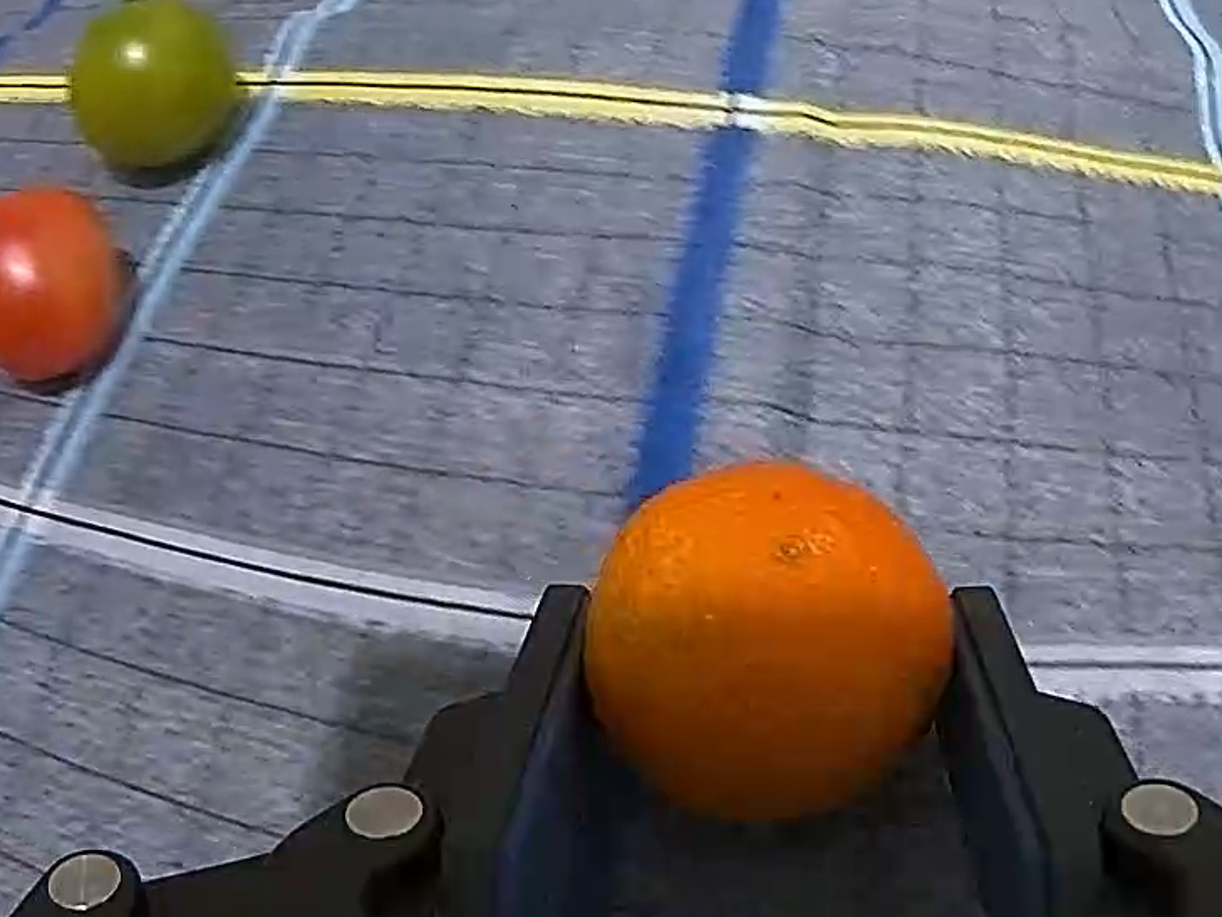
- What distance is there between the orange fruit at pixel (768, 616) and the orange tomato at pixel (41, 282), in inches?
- 5.2 inches
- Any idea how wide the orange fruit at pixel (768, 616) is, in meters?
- Around 0.038 meters, I'd say.
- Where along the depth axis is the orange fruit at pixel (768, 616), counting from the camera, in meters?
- Approximately 0.098 meters.
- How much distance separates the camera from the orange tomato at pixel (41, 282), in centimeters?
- The camera is 14.0 centimeters from the orange tomato at pixel (41, 282).
